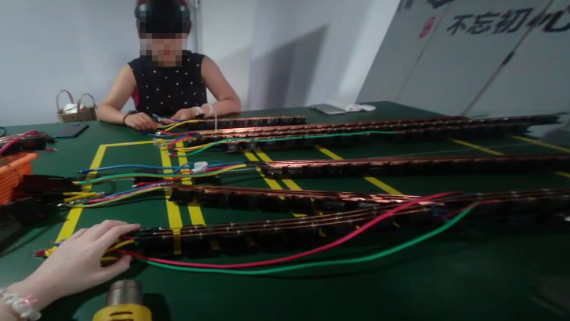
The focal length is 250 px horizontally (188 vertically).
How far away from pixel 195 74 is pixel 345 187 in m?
0.872

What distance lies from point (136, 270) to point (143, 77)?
1.041 m

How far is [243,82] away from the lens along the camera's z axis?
2.491 meters

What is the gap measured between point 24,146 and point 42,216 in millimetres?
203

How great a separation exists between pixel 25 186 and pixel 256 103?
2.507 meters

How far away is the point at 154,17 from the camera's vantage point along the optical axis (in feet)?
2.676

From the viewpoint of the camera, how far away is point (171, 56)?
985mm

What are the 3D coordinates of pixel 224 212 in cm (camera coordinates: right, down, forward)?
(-10.1, 12.0, 42.9)

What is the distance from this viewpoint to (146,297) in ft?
0.755

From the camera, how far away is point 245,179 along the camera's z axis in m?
0.556

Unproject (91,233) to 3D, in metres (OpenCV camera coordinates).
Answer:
(-0.236, 0.121, 0.253)

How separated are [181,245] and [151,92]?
99.0 cm

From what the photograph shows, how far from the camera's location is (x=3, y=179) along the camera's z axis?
0.313m

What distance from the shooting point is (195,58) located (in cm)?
104.5

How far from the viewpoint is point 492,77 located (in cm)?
121.4

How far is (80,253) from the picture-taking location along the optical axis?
22.3 centimetres

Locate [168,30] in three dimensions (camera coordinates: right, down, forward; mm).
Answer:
(-406, -611, 896)

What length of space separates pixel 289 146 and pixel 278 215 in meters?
0.337
